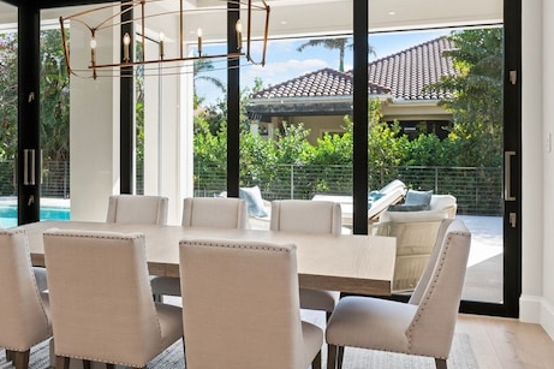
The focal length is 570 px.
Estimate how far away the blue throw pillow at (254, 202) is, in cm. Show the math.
Edges: (247, 187), (260, 218)
Actual size ~ 27.6 cm
Size in the image = sqrt((260 - 247)**2 + (218 - 187)**2) = 34 px
Depth = focal length * actual size / size in the image = 570 * 27.6 / 34 = 462.7 cm
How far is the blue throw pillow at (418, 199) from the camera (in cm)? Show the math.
Edges: (405, 199), (431, 200)
Actual size ~ 19.7 cm
Size in the image = sqrt((431 - 405)**2 + (200 - 199)**2) = 26 px
Depth = focal length * actual size / size in the image = 570 * 19.7 / 26 = 431.9 cm
